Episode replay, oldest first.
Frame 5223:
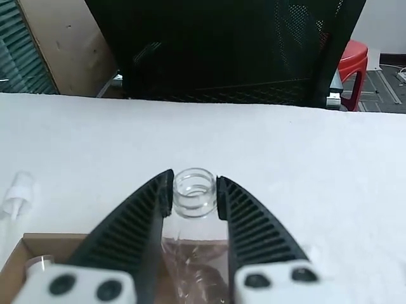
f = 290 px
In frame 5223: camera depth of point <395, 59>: 1.999 meters
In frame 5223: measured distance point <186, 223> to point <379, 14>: 2.148 meters
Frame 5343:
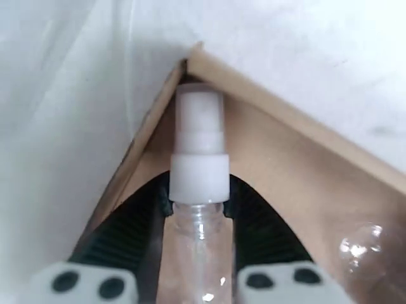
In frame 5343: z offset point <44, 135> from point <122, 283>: 0.075 meters
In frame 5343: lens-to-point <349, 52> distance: 0.133 meters
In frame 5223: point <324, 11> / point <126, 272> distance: 0.394 meters
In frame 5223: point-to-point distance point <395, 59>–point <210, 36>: 2.081 meters
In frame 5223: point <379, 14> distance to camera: 1.843 meters
